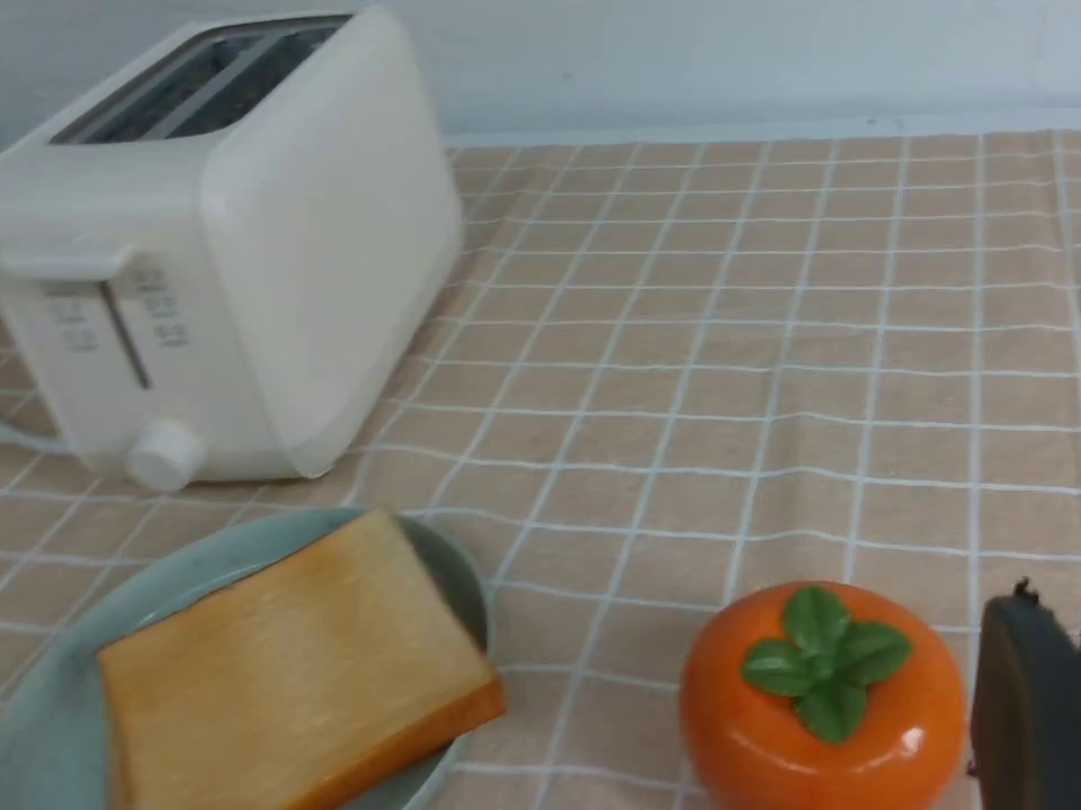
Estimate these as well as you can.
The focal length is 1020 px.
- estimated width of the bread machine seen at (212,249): 23.9 cm
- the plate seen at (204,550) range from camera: 44.0 cm
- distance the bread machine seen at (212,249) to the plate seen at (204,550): 13.1 cm
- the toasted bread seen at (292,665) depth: 36.2 cm
